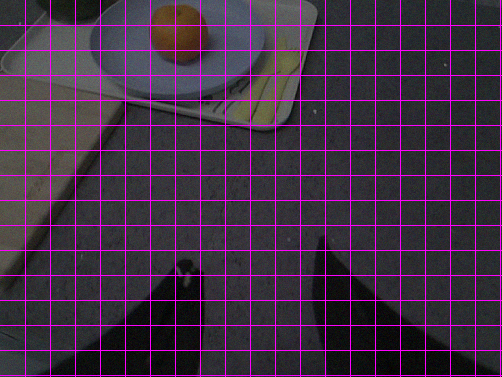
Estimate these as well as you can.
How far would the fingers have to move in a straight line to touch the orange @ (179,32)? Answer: 414 mm.
